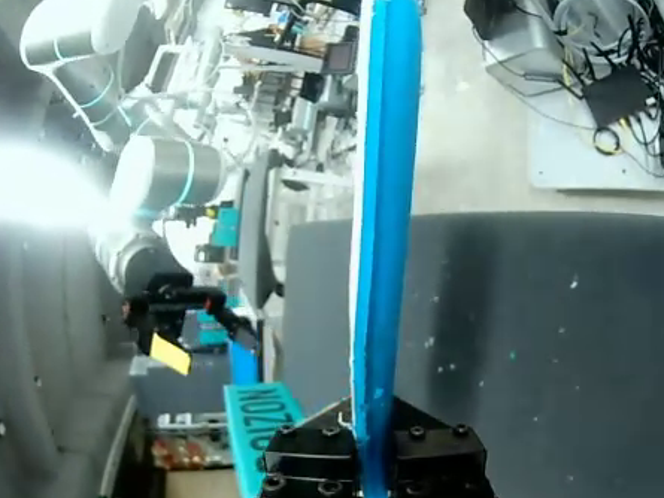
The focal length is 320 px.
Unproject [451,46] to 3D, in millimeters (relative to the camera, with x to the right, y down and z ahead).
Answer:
(573, -1088, 1325)

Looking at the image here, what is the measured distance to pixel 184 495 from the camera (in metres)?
2.821

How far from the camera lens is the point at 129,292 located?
1.073 feet

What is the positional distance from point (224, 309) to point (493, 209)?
100.3 centimetres

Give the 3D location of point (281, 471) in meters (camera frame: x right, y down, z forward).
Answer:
(-0.016, 0.059, 0.069)

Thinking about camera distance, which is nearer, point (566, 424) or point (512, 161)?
point (566, 424)

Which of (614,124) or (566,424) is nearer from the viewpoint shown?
(566,424)

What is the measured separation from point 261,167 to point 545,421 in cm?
152.5

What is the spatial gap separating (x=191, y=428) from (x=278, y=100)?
173.55 inches

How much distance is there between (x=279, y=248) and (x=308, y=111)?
7.514 feet

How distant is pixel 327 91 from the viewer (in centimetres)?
213.8

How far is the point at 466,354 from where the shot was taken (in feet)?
0.698

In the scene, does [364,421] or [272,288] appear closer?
[364,421]

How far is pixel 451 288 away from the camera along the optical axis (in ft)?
0.779

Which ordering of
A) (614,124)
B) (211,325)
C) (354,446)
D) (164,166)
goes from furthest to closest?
(211,325) > (614,124) > (164,166) > (354,446)

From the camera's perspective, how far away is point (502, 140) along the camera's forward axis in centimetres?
101.2

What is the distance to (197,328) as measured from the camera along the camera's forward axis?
6.196ft

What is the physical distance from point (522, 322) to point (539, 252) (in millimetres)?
46

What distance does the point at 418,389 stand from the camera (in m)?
0.261

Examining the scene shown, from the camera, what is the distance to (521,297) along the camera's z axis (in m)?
0.173

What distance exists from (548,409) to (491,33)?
3.157 ft

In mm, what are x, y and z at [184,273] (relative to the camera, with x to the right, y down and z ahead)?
(-173, 24, 340)

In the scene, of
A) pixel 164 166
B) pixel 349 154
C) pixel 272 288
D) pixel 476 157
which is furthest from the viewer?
pixel 349 154
